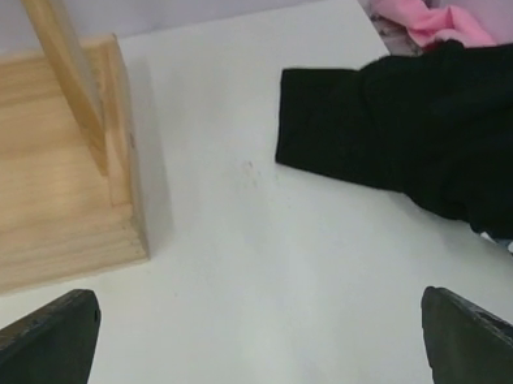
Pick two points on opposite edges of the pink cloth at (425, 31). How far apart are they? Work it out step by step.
Real size: about 4.5 cm
Endpoints: (418, 44), (439, 8)
Size in pixels = sqrt((439 - 418)^2 + (44 - 8)^2) = 42 px
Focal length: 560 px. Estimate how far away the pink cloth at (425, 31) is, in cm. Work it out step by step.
Depth = focal length * real size / size in pixels = 560 * 4.5 / 42 = 60.0 cm
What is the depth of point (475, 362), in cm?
11.2
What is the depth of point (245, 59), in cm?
57.8
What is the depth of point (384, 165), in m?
0.44
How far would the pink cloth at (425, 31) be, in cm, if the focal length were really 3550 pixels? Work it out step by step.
Depth = focal length * real size / size in pixels = 3550 * 4.5 / 42 = 380.4 cm
